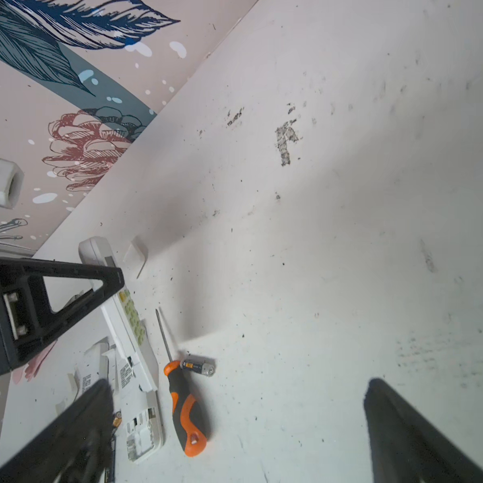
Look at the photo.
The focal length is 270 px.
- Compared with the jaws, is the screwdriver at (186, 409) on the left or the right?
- Left
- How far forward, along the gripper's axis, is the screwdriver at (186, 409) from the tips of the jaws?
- 9.4 cm
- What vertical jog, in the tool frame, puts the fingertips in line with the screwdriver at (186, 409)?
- 15.6 cm down
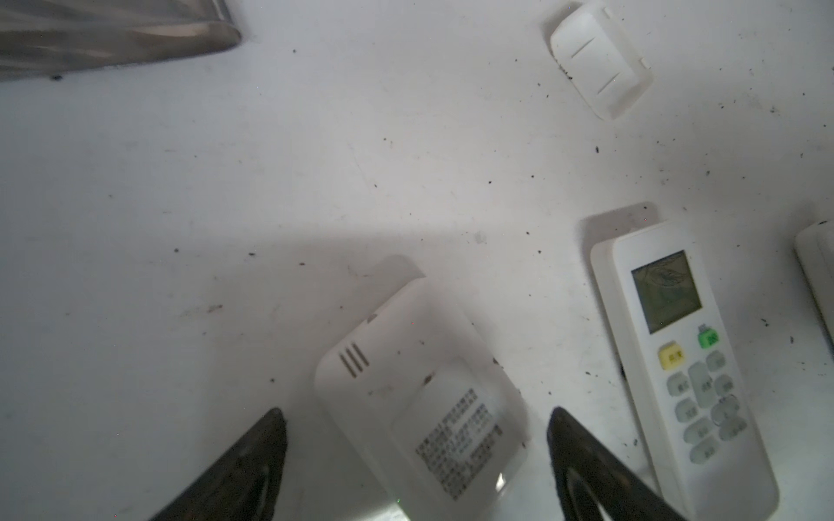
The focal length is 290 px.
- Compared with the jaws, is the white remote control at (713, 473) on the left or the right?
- Right
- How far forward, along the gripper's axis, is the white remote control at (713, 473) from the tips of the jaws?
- 0.9 cm
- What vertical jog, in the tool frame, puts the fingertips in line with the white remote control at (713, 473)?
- 4.6 cm down
